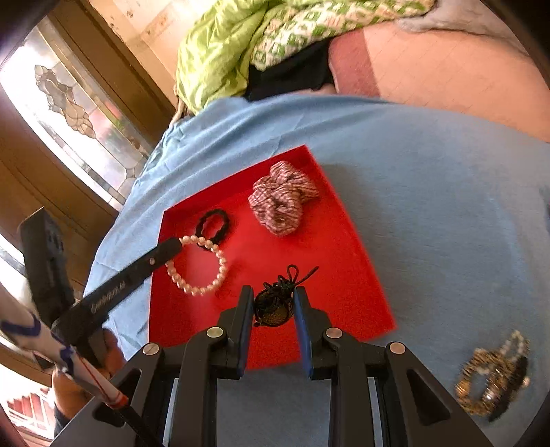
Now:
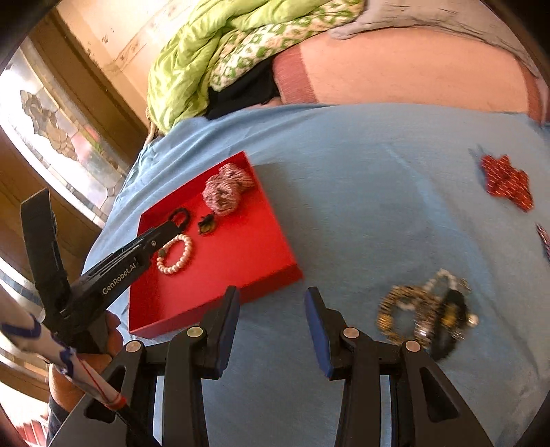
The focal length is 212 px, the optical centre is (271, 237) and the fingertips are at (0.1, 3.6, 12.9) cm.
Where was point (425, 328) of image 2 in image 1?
[492, 392]
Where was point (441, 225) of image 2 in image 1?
[520, 278]
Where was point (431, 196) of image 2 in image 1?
[513, 241]
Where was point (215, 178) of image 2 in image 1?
[266, 181]
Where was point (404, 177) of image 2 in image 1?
[488, 212]
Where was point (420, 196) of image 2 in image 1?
[503, 239]
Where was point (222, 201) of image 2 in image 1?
[280, 217]
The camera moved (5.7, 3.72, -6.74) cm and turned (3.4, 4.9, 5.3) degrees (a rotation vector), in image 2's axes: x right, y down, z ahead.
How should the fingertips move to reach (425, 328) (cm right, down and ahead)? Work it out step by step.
Same point in image 1: (492, 392)
Lens distortion: too large to triangulate
Depth by eye ≈ 13.1 cm
Right of the camera ≈ 13.0 cm
Down from the camera ≈ 7.7 cm
Offset = (right, down, depth) − fingertips = (13.0, 7.7, 13.1) − (0.1, 3.6, 12.9) = (12.9, 4.1, 0.2) cm
Between the fingers? no
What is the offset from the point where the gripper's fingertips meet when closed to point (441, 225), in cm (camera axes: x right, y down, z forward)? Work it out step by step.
Same point in image 1: (520, 278)
Lens distortion: too large to triangulate
Depth by eye ≈ 17.5 cm
Right of the camera ≈ 18.5 cm
Down from the camera ≈ -1.3 cm
Offset = (right, down, depth) − fingertips = (18.5, -1.3, 17.5) − (0.1, 3.6, 12.9) = (18.4, -4.9, 4.6) cm
Between the fingers? no
